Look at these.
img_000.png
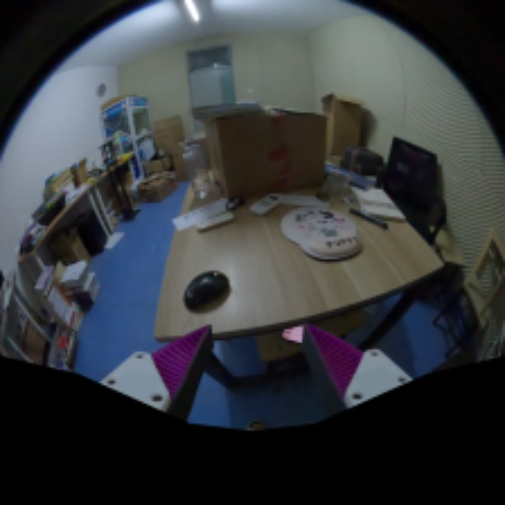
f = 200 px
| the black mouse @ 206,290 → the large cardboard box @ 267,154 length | 50 cm. |
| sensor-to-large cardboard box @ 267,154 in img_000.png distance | 63 cm. |
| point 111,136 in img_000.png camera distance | 224 cm. |
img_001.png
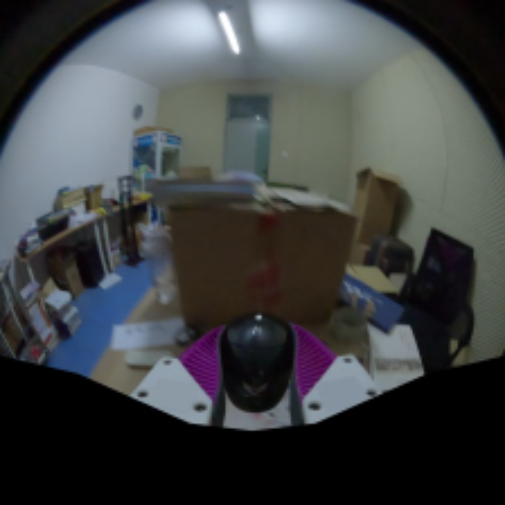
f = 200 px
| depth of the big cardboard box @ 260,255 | 41 cm. |
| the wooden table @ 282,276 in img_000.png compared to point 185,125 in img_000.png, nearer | The wooden table @ 282,276 in img_000.png. |
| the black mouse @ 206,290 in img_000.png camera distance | 38 cm. |
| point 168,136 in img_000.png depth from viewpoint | 275 cm. |
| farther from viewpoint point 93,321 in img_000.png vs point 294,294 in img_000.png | Point 93,321 in img_000.png. |
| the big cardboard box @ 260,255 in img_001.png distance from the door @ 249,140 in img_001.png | 346 cm. |
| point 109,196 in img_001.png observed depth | 236 cm. |
